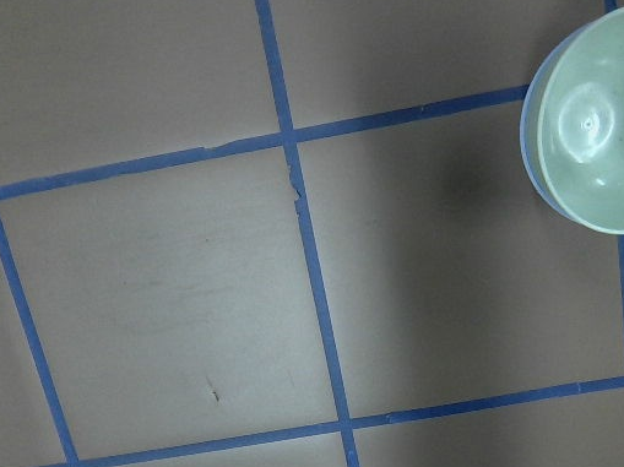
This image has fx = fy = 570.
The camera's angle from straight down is 10°.
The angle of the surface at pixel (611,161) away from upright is 76°.
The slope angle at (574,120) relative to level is 14°.
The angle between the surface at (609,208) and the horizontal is 69°.
